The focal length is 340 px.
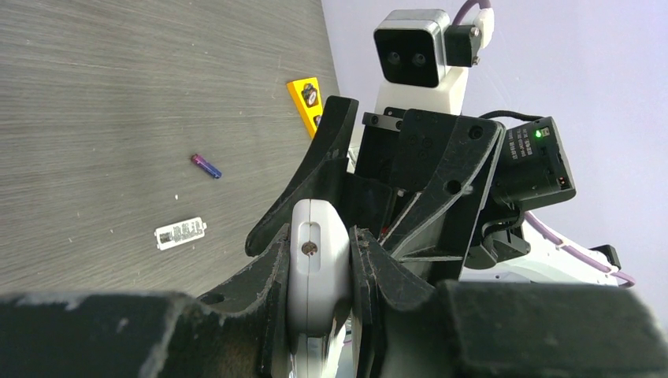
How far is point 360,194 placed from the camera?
0.231m

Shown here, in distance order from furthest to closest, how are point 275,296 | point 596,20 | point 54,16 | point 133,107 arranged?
point 596,20 → point 133,107 → point 54,16 → point 275,296

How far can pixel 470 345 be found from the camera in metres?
0.033

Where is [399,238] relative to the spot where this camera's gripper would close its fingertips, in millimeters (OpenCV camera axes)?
(34, 5, 13)

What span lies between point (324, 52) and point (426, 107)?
2.063 feet

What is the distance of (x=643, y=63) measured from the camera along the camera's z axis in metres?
0.615

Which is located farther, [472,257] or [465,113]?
[465,113]

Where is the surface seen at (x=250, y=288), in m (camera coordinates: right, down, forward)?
(-0.019, 0.023, 0.079)

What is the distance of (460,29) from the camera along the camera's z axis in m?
0.195

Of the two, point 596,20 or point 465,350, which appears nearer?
point 465,350

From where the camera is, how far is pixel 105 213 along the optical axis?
318 millimetres

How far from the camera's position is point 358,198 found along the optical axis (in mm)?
231

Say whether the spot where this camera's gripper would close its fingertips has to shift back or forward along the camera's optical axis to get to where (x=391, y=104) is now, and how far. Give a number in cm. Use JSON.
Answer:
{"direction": "forward", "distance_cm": 9.1}

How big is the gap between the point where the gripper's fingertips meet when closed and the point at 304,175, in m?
0.068

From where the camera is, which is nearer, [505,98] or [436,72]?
[436,72]

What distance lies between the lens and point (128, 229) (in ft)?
1.098

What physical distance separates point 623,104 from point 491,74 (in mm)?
243

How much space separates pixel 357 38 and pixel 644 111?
599mm

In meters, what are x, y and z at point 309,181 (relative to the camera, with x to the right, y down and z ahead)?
(-0.015, -0.005, 0.207)

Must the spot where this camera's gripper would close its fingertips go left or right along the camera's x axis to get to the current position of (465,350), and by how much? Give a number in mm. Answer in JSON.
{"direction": "right", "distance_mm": 16}

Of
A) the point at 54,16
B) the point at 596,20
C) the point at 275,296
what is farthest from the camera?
the point at 596,20

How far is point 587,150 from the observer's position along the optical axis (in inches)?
26.55

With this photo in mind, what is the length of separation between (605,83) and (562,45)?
108 mm

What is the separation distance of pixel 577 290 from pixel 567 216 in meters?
0.823

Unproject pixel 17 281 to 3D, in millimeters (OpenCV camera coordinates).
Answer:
(-241, 70, 256)

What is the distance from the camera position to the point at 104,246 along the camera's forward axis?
0.313 m

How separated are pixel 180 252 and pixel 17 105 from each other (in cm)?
19.6
